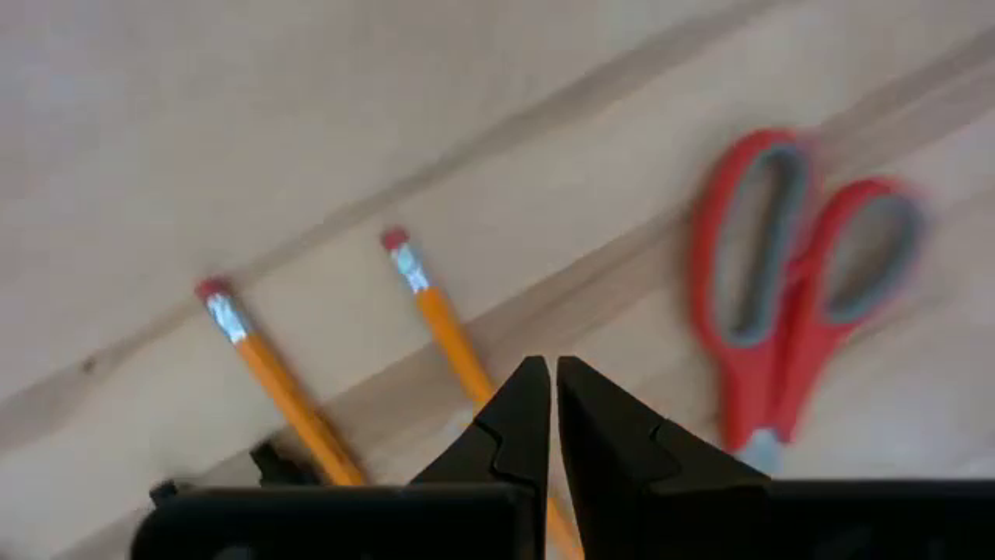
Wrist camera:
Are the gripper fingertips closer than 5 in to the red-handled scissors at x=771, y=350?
Yes

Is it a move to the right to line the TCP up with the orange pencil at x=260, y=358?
No

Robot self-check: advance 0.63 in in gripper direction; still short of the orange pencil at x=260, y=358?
Yes

